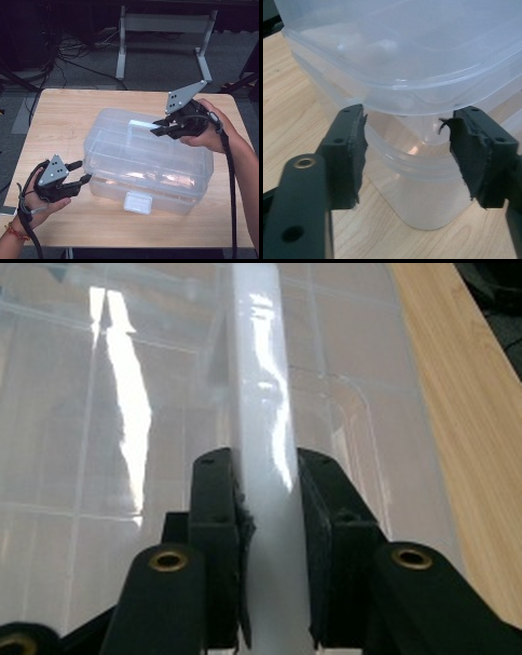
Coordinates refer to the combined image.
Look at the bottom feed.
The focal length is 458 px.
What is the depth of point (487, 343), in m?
0.476
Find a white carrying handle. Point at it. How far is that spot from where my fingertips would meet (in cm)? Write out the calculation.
Where the fingertips would meet: pixel (259, 480), depth ≈ 11.2 cm
White carrying handle: pixel (256, 371), depth ≈ 11.1 cm
Forward = object depth − fingertip depth = 11.1 − 11.2 = -0.1 cm
Right of the fingertips ≈ -0.1 cm
Down from the fingertips ≈ -2.7 cm
Distance = √(forward² + right² + down²) = √((-0.1)² + (-0.1)² + (-2.7)²) = 2.7 cm
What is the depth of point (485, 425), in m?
0.426
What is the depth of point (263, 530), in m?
0.088
